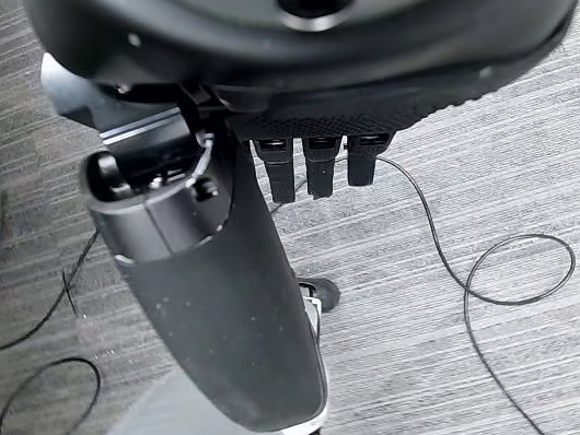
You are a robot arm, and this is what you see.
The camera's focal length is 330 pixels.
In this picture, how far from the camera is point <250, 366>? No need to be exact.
88 millimeters
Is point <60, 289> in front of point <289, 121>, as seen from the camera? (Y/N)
N
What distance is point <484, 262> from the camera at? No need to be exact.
546 millimeters
